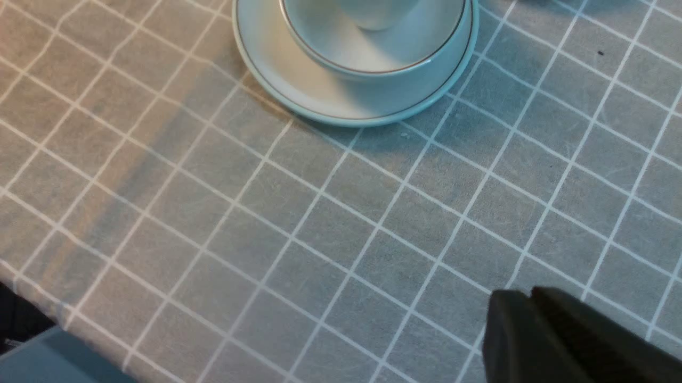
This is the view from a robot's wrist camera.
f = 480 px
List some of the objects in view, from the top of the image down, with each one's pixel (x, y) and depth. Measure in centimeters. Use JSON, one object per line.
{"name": "white plate", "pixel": [323, 30], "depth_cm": 33.1}
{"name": "white plate", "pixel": [265, 42], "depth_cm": 36.3}

